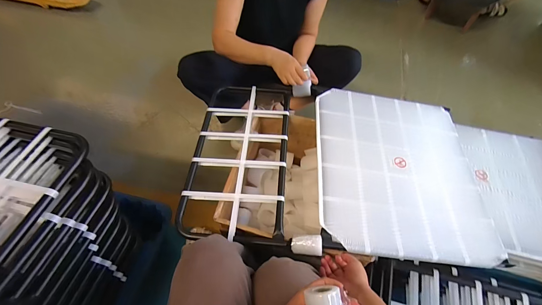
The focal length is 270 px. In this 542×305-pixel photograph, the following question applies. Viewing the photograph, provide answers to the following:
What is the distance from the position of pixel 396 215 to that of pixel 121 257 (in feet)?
2.440

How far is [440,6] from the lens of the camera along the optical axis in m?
1.785

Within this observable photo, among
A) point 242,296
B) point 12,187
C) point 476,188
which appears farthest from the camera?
point 476,188

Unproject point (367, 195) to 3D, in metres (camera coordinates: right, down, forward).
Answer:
(0.250, 0.112, 0.704)

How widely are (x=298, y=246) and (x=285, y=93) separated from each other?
1.710 feet

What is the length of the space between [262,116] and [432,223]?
56.4cm

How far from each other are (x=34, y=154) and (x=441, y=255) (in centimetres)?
93.3

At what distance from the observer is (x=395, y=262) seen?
0.719 meters

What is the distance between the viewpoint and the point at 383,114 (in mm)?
888

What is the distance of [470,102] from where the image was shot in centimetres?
153.6

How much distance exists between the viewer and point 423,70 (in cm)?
161.2

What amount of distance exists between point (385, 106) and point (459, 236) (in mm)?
442

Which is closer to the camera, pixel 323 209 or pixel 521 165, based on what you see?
pixel 323 209

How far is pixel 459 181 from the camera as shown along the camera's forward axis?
2.550 feet

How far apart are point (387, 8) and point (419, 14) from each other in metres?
0.249

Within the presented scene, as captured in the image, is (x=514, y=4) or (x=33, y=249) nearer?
(x=33, y=249)

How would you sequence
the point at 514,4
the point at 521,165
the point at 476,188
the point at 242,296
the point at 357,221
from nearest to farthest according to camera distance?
the point at 242,296 < the point at 357,221 < the point at 476,188 < the point at 521,165 < the point at 514,4

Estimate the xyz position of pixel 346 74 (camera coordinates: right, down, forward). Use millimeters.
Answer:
(289, -299, 1038)

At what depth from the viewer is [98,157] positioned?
106.4cm

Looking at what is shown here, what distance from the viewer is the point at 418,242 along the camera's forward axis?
0.648 m

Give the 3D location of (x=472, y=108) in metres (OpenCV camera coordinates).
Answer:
(1.139, -0.251, 1.536)

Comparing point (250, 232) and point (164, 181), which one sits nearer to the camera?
point (250, 232)

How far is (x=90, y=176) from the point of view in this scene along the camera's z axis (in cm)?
58.9
